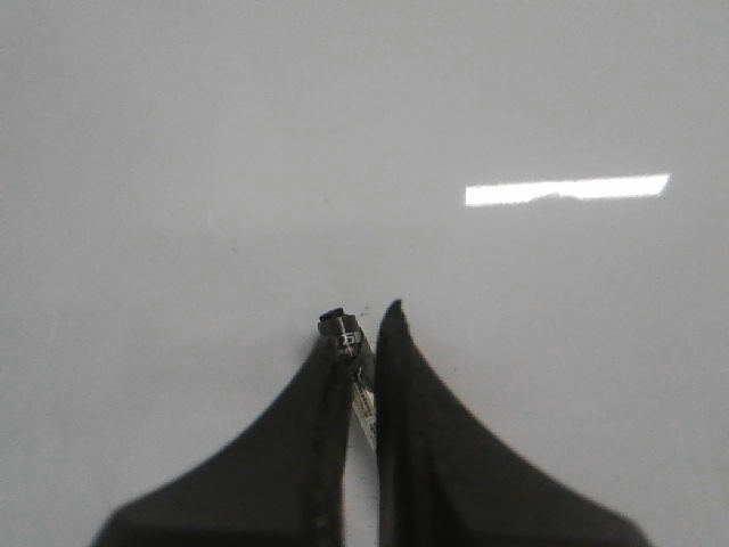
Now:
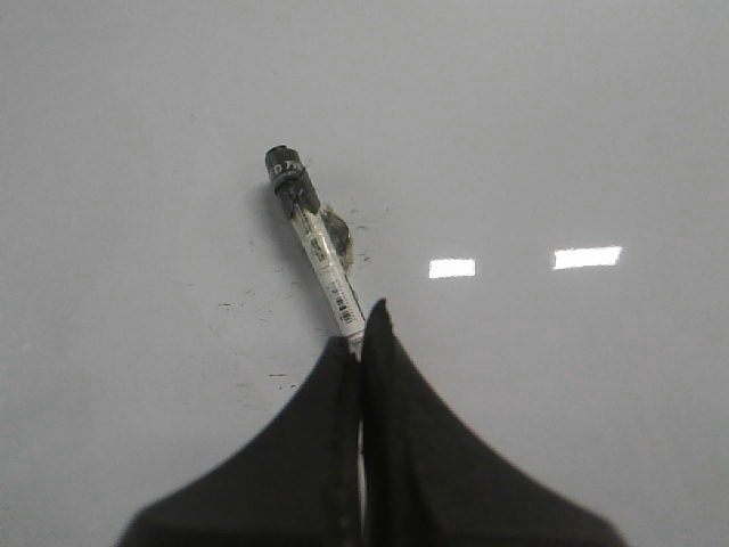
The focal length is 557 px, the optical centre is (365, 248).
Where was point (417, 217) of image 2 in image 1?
[494, 378]
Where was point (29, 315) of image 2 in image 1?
[67, 462]
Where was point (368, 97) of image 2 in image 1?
[441, 233]
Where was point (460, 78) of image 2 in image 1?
[555, 214]
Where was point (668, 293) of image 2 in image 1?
out of view
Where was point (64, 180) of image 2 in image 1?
[95, 316]
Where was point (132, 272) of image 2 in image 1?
[174, 422]
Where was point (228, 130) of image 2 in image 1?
[276, 266]
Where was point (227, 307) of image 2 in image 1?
hidden
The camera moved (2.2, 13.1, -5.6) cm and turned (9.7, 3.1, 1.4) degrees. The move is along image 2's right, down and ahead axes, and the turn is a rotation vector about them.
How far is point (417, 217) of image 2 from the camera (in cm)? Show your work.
Match in image 1: (494, 378)
Lens distortion: small
Corrected for the turn = (494, 378) rotated by (-9.7, -3.1, -1.4) degrees = (473, 477)
Shift in y = 477 - 217 = 260 px
Pixels from centre = 477 - 248 = 229 px
Depth = (focal length * move down - pixels from centre * move ahead) / shift = (557 * 13.1 - 229 * (-5.6)) / 260 = (7296.7 - (-1282.4)) / 260 = 8579.1 / 260 = 33.0 cm
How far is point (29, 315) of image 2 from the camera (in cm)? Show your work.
Match in image 1: (67, 462)
Lens distortion: small
Corrected for the turn = (67, 462) rotated by (-9.7, -3.1, -1.4) degrees = (5, 597)
Shift in y = 597 - 315 = 282 px
Pixels from centre = 597 - 248 = 349 px
Depth = (focal length * move down - pixels from centre * move ahead) / shift = (557 * 13.1 - 349 * (-5.6)) / 282 = (7296.7 - (-1954.4)) / 282 = 9251.1 / 282 = 32.8 cm
